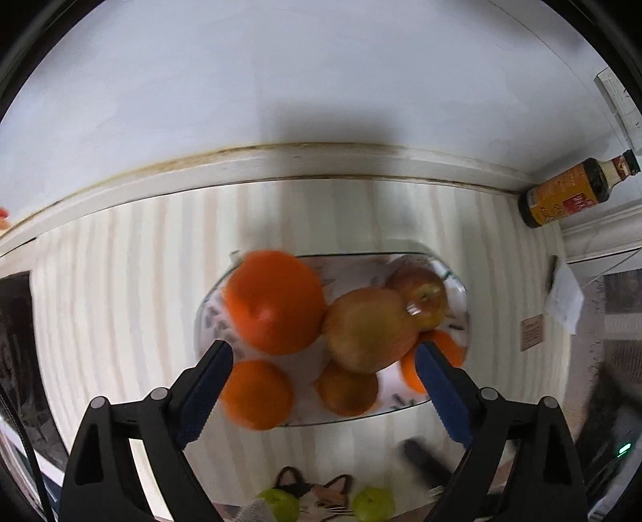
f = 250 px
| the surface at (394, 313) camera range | 0.156 m. |
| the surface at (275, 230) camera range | 0.246 m. |
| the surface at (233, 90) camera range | 0.131 m. |
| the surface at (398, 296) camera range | 0.170 m. |
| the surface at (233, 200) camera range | 0.243 m. |
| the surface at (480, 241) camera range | 0.281 m. |
